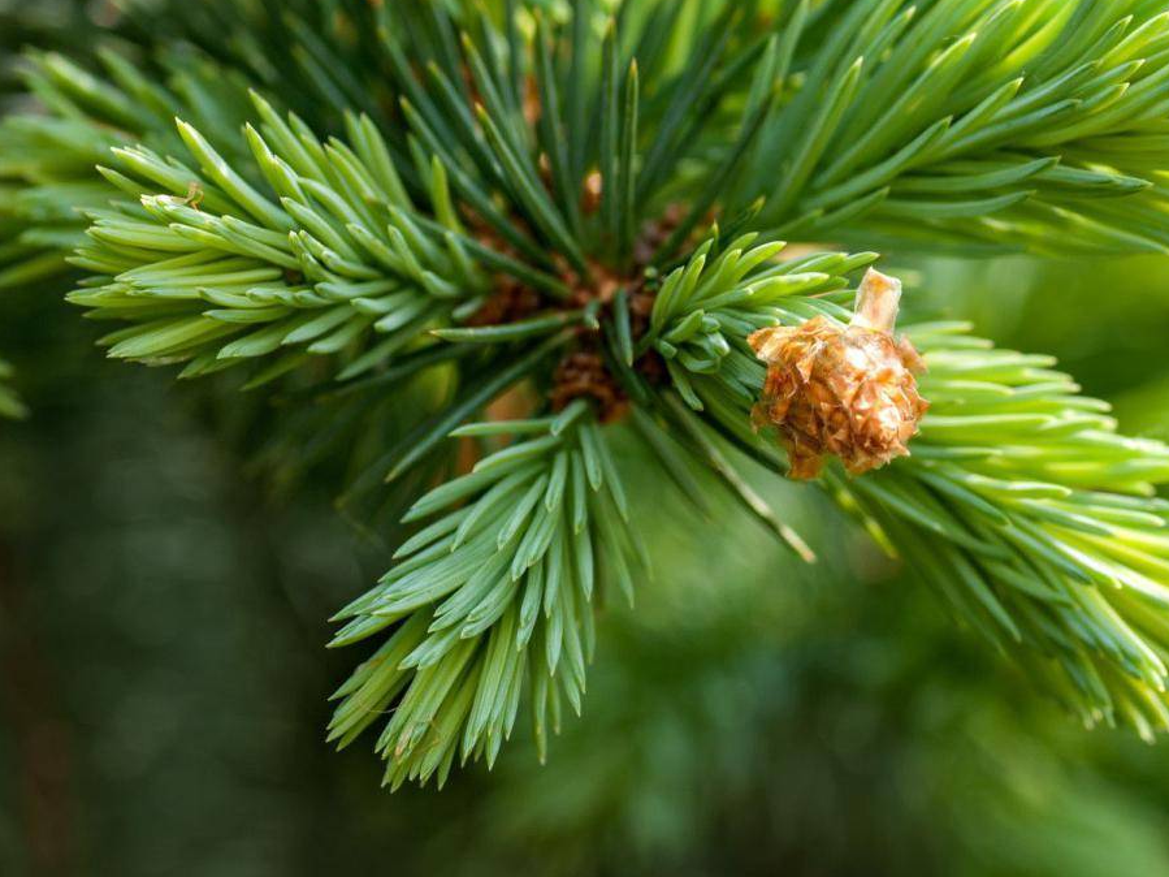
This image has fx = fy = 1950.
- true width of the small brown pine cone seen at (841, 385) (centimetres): 1.2
